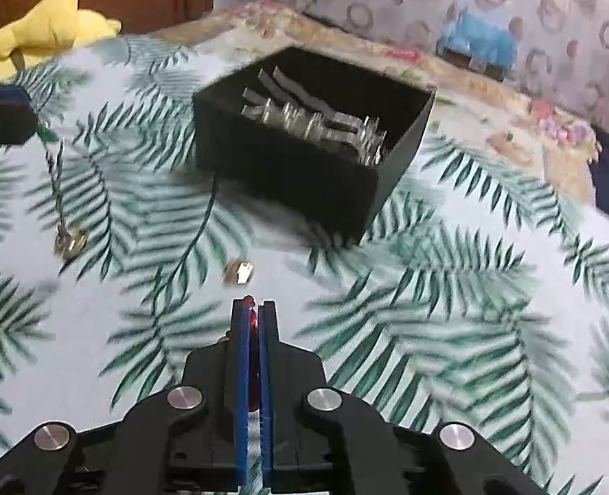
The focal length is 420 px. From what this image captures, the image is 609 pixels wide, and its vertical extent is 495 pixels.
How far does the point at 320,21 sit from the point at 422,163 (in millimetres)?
1323

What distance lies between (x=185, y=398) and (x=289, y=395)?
0.02 meters

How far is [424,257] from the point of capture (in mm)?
257

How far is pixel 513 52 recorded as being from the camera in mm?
1671

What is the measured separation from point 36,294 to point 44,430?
161 mm

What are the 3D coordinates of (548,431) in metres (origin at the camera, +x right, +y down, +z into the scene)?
(0.131, 0.098, 0.181)

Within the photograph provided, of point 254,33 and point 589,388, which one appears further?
point 254,33

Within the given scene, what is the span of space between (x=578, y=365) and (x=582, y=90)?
2.02 m

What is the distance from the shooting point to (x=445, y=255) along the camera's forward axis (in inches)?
10.26

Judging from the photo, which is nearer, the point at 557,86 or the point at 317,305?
the point at 317,305

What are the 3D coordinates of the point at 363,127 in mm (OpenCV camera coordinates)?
(40, -78, 270)

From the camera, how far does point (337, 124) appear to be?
28.4cm

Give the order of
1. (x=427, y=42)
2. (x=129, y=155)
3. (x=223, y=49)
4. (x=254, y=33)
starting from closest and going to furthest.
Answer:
1. (x=129, y=155)
2. (x=223, y=49)
3. (x=254, y=33)
4. (x=427, y=42)

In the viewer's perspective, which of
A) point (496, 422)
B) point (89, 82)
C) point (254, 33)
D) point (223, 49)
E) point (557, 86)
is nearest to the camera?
point (496, 422)

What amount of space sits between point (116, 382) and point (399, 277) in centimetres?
16.2

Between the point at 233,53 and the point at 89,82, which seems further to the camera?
the point at 233,53

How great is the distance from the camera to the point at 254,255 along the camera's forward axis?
0.24 m

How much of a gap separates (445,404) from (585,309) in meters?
0.14

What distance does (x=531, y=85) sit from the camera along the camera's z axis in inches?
69.14

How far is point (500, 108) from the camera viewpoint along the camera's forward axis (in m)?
1.16

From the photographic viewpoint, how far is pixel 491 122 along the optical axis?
1086 millimetres

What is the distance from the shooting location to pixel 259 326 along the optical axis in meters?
0.11

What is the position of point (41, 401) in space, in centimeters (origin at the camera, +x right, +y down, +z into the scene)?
(-11.7, 7.4, 15.7)
